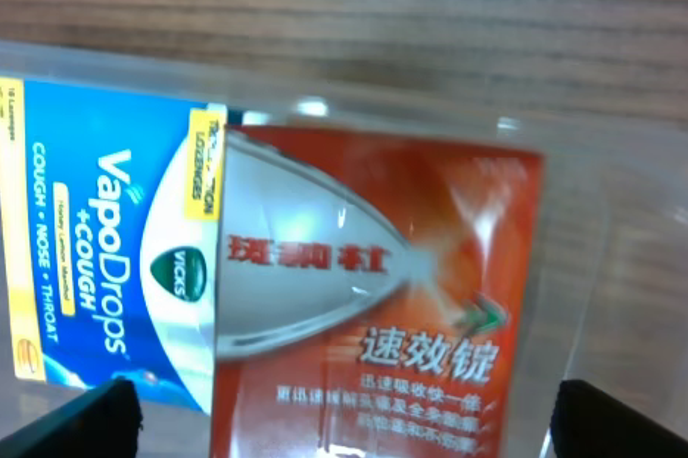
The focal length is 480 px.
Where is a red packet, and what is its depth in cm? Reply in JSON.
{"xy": [377, 240], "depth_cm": 10.5}
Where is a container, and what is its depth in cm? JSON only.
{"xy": [648, 243], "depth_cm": 17.2}
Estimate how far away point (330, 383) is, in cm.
11.3
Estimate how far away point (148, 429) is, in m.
0.227
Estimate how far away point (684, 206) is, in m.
0.167
